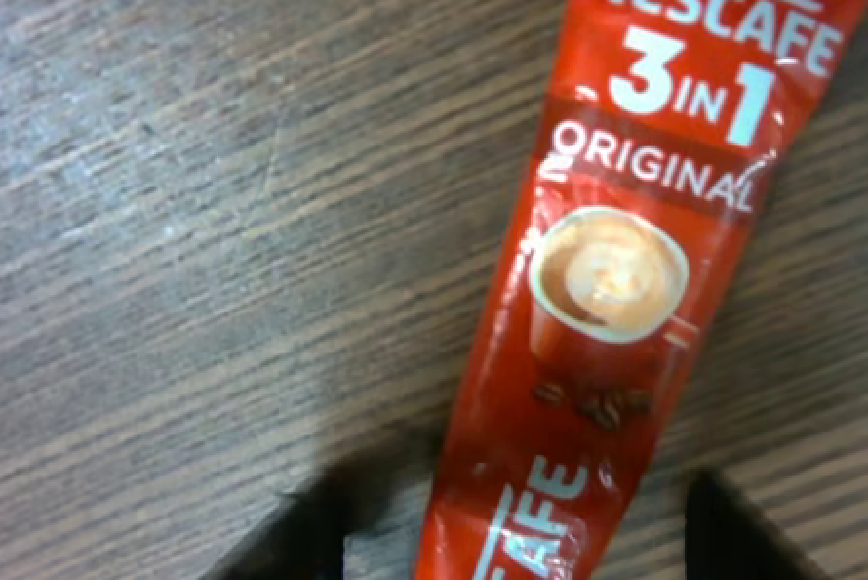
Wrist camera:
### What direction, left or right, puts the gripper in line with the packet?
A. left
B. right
B. right

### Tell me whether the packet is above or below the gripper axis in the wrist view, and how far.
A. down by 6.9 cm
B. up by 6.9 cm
B. up by 6.9 cm

